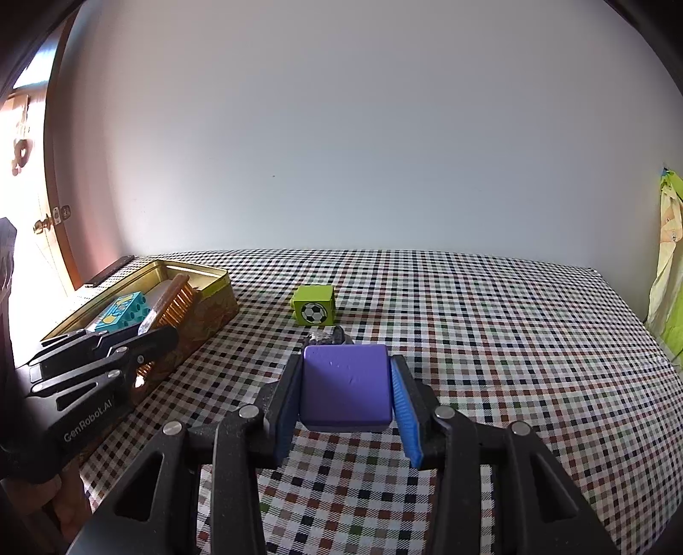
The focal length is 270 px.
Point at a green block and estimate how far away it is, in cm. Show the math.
Location: (311, 303)
Endpoints: (290, 305), (334, 305)
Size in the image = 334 - 290 = 44 px
Actual size ≈ 4.7 cm
Distance from the camera = focal length · actual size / size in the image = 270 · 4.7 / 44 = 28.8 cm
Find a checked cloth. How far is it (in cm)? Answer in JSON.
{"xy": [539, 343], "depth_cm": 22.5}
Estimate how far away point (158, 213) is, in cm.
47.1
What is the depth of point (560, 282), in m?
0.321
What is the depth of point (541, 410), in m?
0.159
